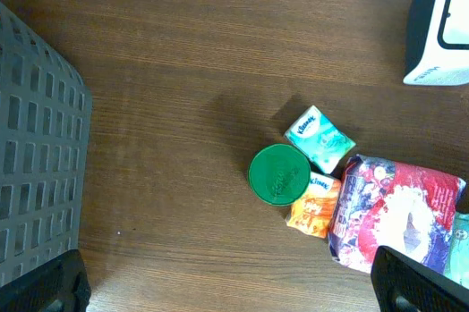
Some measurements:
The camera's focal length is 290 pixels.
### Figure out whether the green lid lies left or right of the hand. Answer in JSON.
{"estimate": "right"}

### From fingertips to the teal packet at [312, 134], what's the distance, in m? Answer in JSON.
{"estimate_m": 0.291}

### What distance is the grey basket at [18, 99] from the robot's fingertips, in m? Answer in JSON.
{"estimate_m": 0.254}

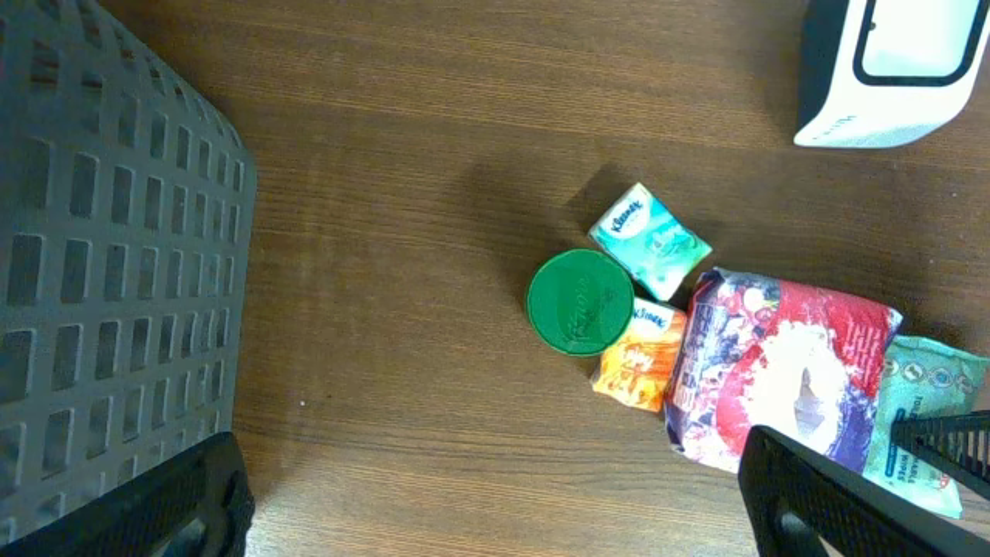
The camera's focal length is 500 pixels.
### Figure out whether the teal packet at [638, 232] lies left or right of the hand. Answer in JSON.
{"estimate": "right"}

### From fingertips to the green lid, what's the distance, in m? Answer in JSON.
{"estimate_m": 0.222}

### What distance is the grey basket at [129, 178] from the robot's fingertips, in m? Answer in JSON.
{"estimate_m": 0.253}

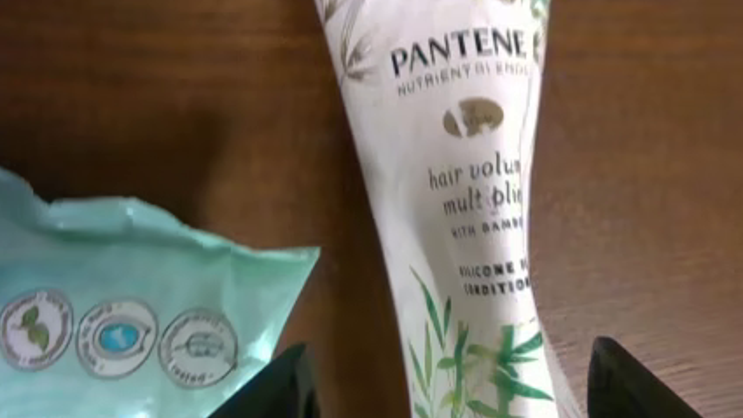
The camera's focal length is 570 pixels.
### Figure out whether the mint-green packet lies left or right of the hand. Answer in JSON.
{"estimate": "left"}

